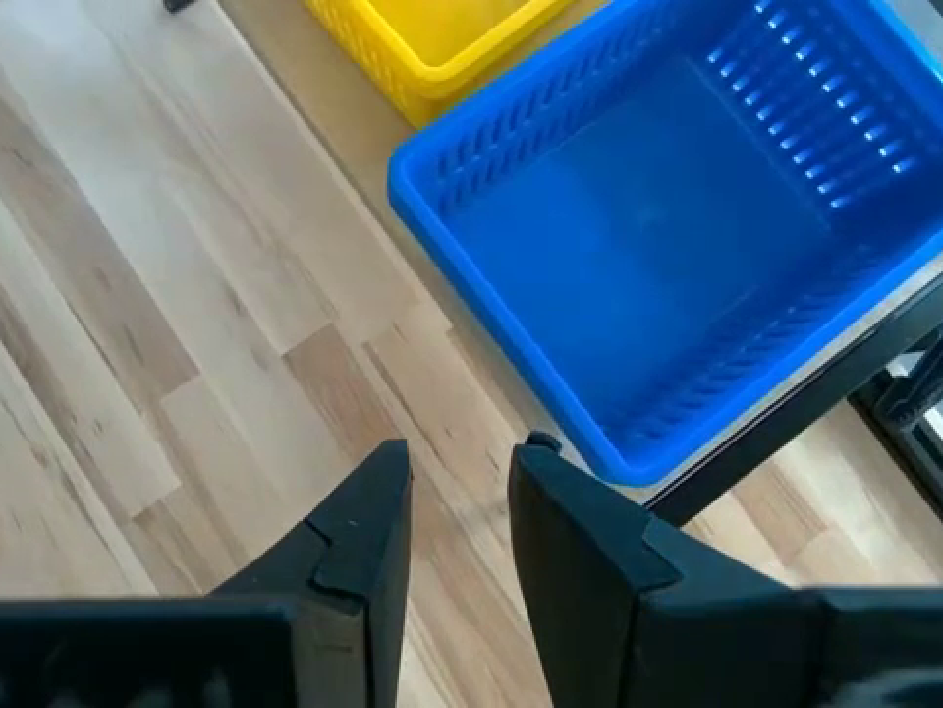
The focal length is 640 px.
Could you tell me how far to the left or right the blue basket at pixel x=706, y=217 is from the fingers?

Around 10.7 cm to the right.

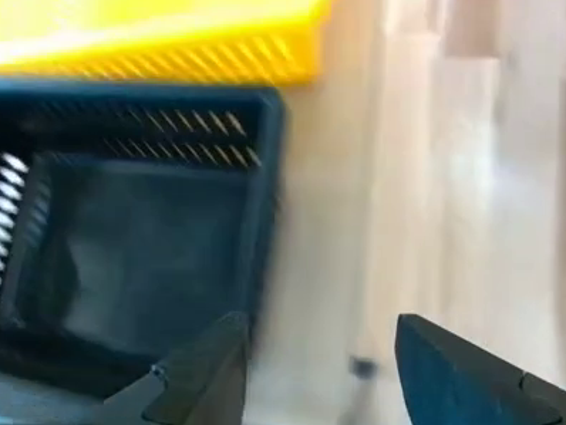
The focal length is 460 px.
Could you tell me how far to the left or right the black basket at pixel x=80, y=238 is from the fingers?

Around 11.7 cm to the left.

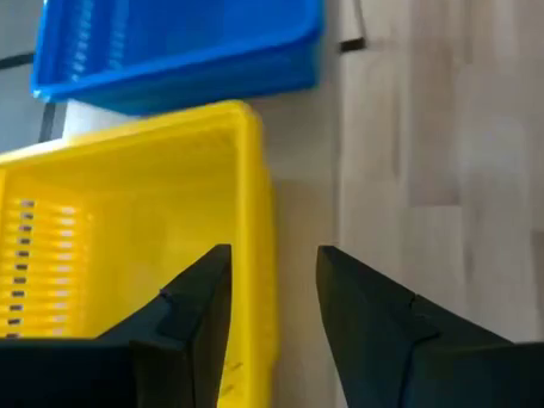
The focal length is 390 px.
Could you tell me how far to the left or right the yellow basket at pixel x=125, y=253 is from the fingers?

Around 8.8 cm to the left.

